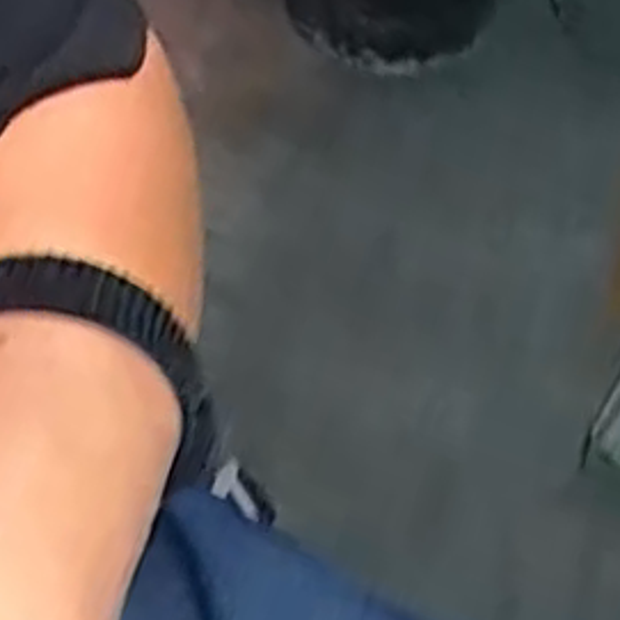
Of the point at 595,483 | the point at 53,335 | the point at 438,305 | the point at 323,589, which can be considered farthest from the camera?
the point at 438,305

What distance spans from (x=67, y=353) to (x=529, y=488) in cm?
116.3

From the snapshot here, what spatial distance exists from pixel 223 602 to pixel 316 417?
1066 millimetres

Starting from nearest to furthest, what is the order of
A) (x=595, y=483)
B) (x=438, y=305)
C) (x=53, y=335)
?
(x=53, y=335), (x=595, y=483), (x=438, y=305)

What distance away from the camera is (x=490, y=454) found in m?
1.419

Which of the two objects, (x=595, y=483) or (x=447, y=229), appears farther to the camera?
(x=447, y=229)

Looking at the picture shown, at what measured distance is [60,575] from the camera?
0.253 m

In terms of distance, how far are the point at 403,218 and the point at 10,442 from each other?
1344 mm

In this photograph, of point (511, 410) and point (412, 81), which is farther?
point (412, 81)

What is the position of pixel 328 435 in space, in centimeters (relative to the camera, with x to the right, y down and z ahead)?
(2.2, 14.6, 151.3)

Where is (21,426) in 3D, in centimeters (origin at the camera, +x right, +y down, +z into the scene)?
(-5.9, 2.4, 27.2)

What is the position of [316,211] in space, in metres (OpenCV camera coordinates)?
(0.009, -0.127, 1.664)

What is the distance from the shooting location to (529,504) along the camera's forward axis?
4.608 ft

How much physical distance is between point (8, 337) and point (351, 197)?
137.8 centimetres

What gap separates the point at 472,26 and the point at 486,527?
57.3 cm

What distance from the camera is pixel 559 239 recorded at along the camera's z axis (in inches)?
57.14

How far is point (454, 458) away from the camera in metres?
1.440

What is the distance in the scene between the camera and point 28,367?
28.5 cm

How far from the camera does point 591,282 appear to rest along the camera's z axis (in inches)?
55.30

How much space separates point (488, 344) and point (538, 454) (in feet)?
0.472

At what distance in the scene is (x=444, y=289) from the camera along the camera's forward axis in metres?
1.522

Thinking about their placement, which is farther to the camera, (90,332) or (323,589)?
(323,589)

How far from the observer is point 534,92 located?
1508 millimetres
